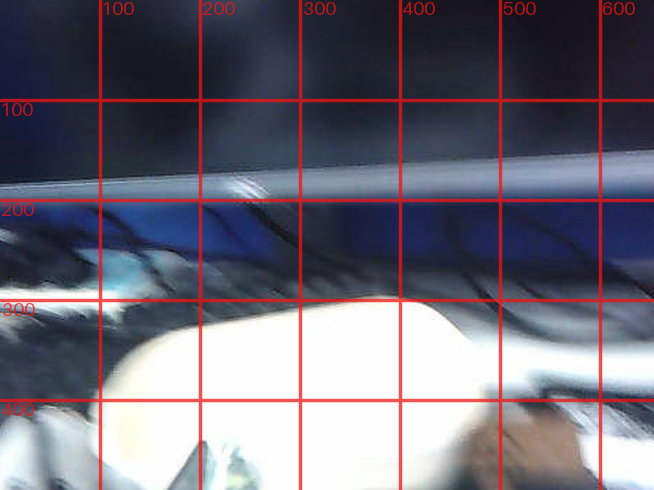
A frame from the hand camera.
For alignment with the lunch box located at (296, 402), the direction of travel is right.
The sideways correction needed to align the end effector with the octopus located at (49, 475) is 10.6 cm left.
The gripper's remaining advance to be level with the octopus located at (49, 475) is 13.6 cm.
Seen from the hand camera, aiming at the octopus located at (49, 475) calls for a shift down.
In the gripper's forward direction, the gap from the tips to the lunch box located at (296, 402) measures 20.0 cm.
